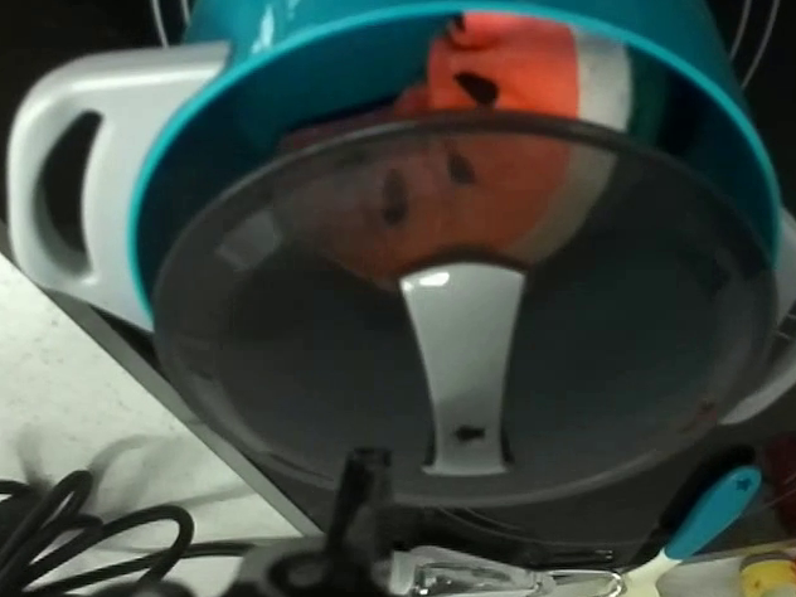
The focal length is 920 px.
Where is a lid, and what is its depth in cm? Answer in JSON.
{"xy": [462, 295], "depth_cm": 14.0}
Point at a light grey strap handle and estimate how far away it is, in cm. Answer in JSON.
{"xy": [127, 87], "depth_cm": 12.6}
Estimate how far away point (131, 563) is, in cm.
43.8
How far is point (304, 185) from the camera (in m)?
0.13
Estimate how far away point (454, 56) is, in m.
0.14
